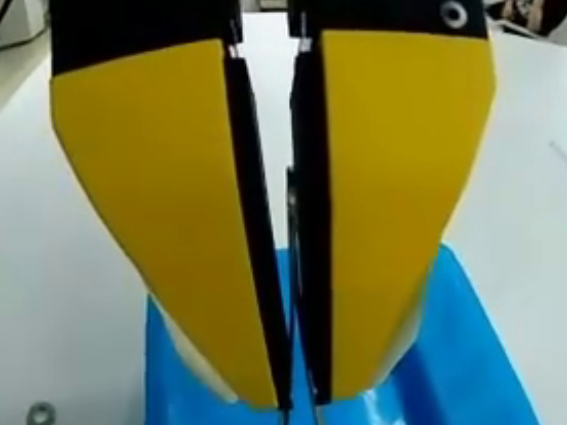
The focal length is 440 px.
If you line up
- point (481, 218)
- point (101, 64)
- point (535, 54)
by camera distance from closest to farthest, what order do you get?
point (101, 64), point (481, 218), point (535, 54)

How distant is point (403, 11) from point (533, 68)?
67.7 centimetres

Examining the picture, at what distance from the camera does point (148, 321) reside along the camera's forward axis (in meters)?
0.14

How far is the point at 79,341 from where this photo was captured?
19.2 cm

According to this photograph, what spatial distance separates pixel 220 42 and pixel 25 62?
369.8cm

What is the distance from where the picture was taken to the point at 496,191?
30.0 cm

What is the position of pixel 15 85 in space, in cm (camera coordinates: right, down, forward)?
(-183.4, -92.5, 249.3)

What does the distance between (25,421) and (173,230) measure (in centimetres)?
17.4

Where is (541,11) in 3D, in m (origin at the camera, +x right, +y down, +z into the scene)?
(1.175, -0.992, 1.627)

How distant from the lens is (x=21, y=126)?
37.9 centimetres

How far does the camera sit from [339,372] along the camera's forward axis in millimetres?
56

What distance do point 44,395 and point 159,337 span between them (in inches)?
3.23

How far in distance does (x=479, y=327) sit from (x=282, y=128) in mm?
253

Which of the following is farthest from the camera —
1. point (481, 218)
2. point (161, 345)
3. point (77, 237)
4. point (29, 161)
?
point (29, 161)

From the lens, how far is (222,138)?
1.85 inches

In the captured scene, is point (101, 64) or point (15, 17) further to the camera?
point (15, 17)

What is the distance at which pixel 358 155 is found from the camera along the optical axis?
0.158 feet

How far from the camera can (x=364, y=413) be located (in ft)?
0.54

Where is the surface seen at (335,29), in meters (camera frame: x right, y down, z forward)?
(0.006, -0.021, 0.046)

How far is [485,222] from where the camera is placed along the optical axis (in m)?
0.27

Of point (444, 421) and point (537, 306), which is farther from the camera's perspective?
point (537, 306)

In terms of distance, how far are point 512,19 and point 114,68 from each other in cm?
232.9

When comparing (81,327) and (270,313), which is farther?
(81,327)
